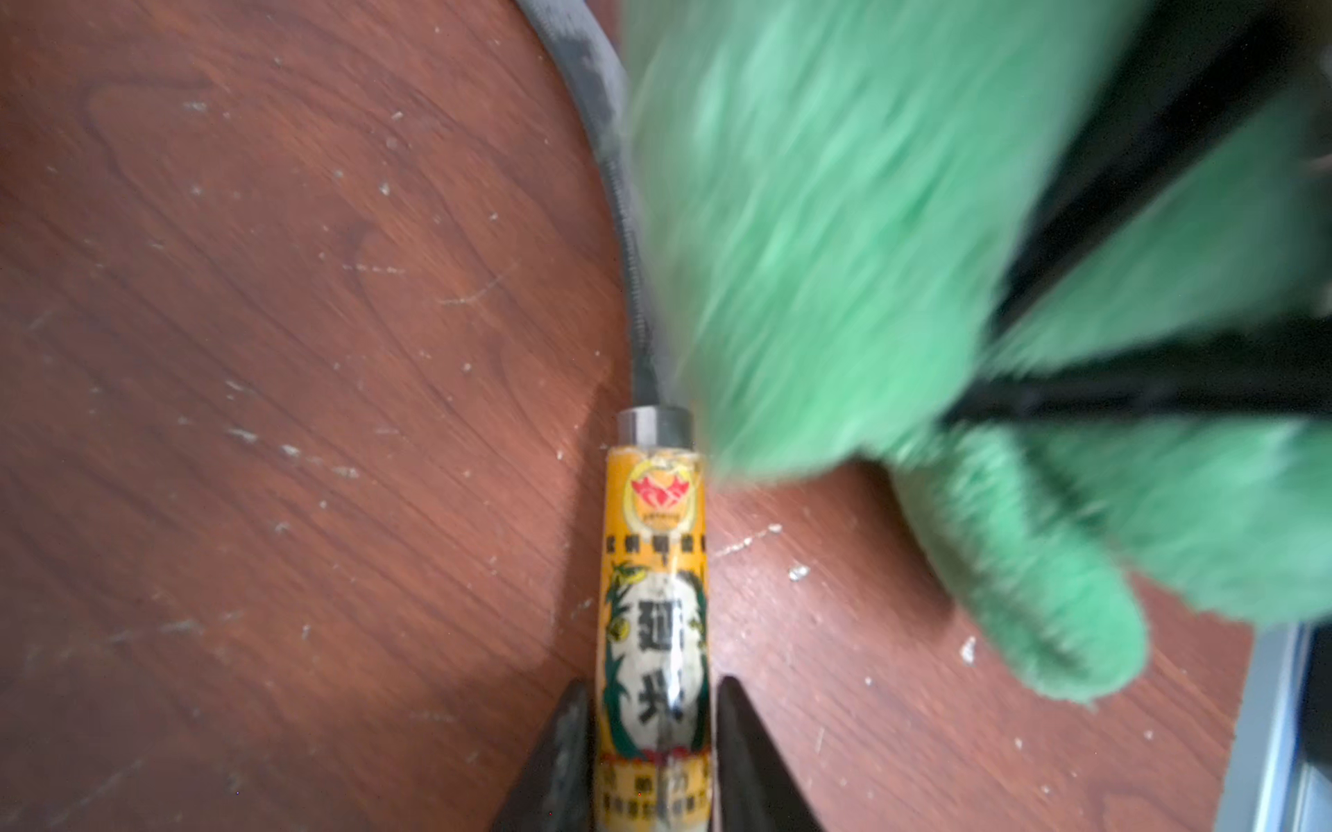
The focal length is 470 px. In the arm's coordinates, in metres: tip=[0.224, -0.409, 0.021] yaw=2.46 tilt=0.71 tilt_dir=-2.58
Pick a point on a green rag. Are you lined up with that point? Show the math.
Green rag: pixel (830, 251)
Spot straight below the gripper: (656, 694)
Offset right in the picture ≈ 0.005 m
Offset up in the picture ≈ 0.061 m
Picture right, in the arm's axes = (cos(yaw), sin(yaw)) = (cos(2.46), sin(2.46)) = (-0.777, 0.630)
Picture up, in the arm's axes = (-sin(yaw), cos(yaw)) = (-0.630, -0.777)
Move = offset right · picture right + offset up · picture up = 0.005 · (-0.777, 0.630) + 0.061 · (-0.630, -0.777) = (-0.042, -0.044) m
Goal = tip + move = (0.224, -0.409) + (-0.042, -0.044) = (0.182, -0.453) m
Distance to move = √((-0.042)² + (-0.044)²) = 0.061 m
Lined up (within 0.02 m)? 0.061 ≥ 0.02, so no
